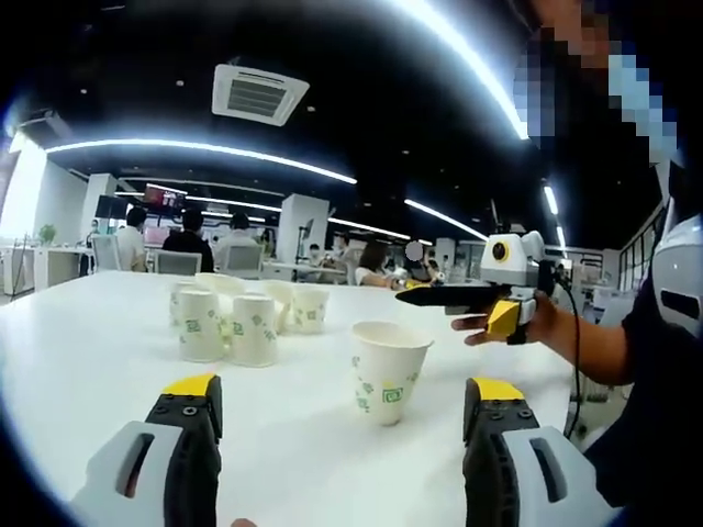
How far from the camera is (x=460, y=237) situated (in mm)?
4991

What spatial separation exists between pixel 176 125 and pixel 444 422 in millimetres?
3936

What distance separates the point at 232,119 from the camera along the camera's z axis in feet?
7.363

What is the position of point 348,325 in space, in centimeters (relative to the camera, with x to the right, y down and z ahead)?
(0.0, 10.9, 49.9)

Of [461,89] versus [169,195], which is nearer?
[461,89]

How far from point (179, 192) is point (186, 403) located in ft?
10.701

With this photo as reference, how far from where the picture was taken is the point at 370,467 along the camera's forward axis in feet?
0.395

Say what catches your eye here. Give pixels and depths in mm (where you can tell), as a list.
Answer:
- single white paper cup (388,374): 162 mm
- white table (89,374)

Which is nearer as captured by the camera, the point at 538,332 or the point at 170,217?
the point at 538,332

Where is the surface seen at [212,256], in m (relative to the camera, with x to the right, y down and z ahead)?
(-1.273, -0.177, 1.912)

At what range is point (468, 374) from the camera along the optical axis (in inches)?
10.89

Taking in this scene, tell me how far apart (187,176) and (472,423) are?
18.826ft

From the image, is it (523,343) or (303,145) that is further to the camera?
(303,145)

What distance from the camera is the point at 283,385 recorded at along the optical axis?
0.222m

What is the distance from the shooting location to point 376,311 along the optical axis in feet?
2.270

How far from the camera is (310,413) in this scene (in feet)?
0.594

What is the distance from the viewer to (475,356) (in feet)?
1.149

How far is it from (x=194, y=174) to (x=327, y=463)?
18.558 feet
